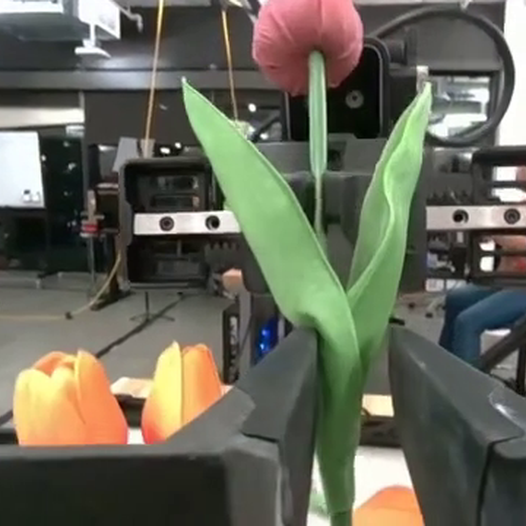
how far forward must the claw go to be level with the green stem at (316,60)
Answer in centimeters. 6.4 centimeters.
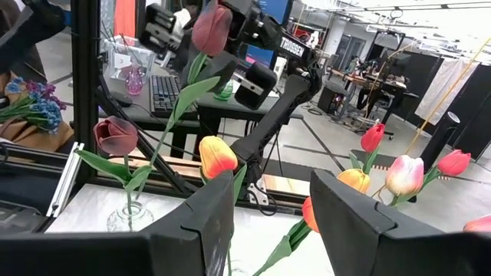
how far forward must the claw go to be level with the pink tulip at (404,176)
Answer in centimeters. 13.2 centimeters.
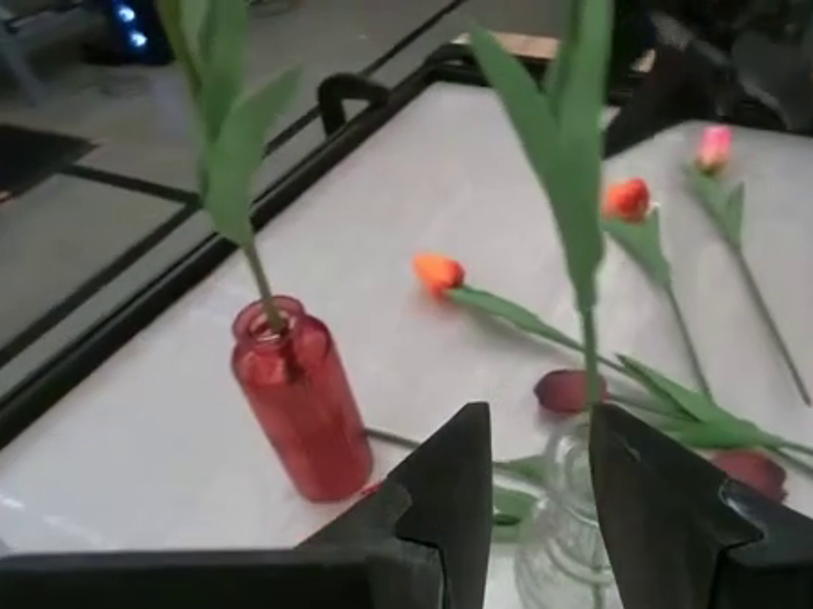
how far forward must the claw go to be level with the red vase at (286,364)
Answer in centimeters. 16.3 centimeters.
